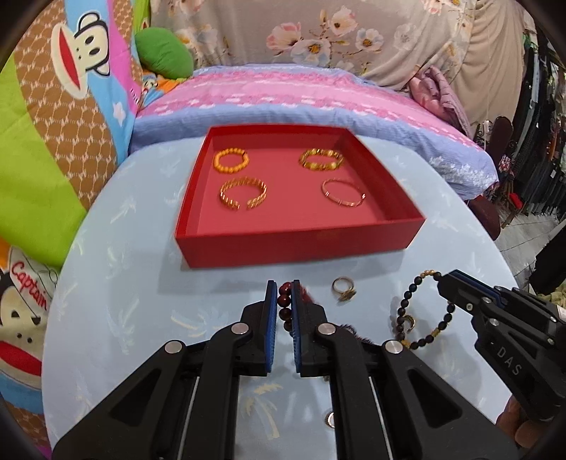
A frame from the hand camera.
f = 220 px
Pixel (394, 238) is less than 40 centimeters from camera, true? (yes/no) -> yes
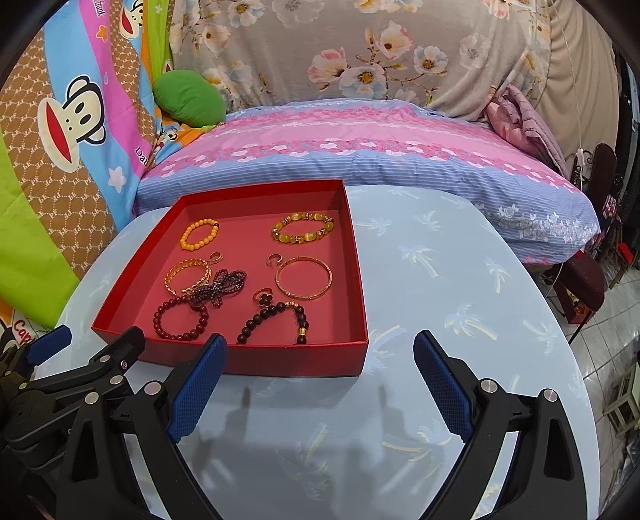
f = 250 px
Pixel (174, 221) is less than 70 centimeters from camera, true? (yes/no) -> yes
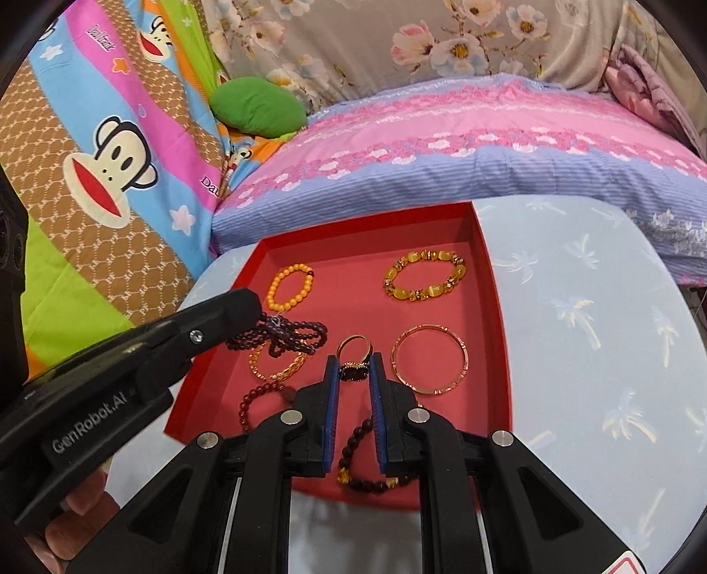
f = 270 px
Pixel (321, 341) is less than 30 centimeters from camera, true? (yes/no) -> yes
